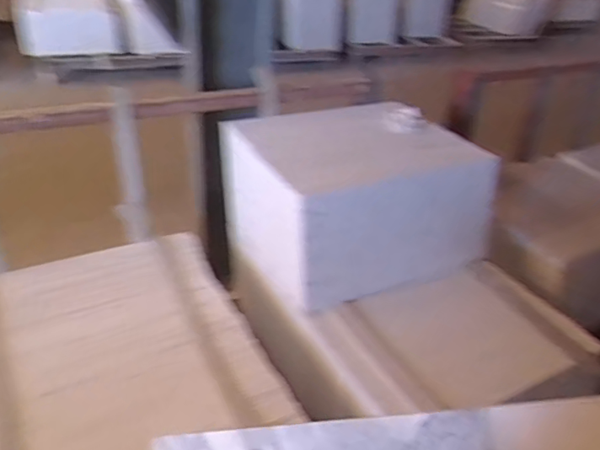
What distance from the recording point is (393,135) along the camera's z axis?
142.1cm

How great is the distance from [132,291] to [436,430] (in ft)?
2.968

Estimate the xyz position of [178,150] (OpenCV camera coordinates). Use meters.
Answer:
(-0.587, -0.360, 2.482)

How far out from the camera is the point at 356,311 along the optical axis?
122.7 centimetres

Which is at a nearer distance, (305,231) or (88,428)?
(88,428)

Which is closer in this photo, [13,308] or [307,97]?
[13,308]

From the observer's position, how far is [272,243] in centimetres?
132.8

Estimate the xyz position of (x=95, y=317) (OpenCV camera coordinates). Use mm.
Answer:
(-462, 209, 1164)

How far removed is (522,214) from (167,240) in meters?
1.188

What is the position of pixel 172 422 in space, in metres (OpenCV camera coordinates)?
(-0.249, 0.385, 1.004)

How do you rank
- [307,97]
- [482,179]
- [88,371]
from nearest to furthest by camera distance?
[88,371], [482,179], [307,97]

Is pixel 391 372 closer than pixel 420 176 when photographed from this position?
Yes

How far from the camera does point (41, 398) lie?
3.233ft

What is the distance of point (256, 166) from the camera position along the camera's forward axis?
1.320m

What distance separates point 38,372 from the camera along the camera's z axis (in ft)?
3.376

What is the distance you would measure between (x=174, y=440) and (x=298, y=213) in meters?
0.676

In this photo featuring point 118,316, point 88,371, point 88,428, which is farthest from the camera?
point 118,316

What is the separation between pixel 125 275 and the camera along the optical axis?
4.113ft

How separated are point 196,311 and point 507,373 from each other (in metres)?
0.728

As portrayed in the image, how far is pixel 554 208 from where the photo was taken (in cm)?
180.0

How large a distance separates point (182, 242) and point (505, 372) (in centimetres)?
86.5

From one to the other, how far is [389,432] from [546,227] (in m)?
1.512

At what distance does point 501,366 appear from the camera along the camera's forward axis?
1.184 metres
